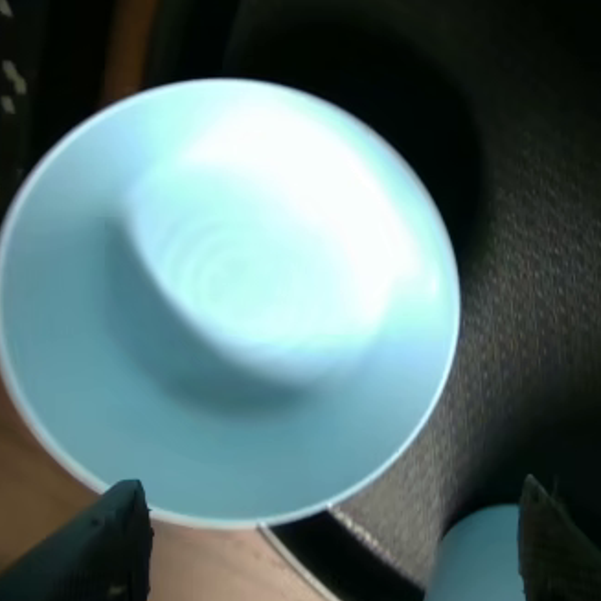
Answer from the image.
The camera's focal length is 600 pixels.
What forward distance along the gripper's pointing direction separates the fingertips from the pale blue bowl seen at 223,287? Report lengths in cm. Roughly 11 cm
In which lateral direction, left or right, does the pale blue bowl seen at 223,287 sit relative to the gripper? Left
